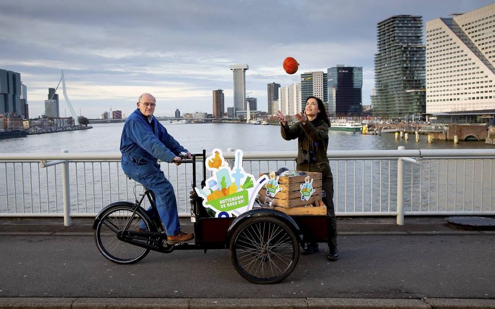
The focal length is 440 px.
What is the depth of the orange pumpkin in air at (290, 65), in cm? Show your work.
Endpoints: (290, 56), (290, 74)
Real span ≈ 17.6 cm
Span in pixels = 74 - 56 = 18 px
Distance = focal length · real span / span in pixels = 440 · 17.6 / 18 = 430.2 cm
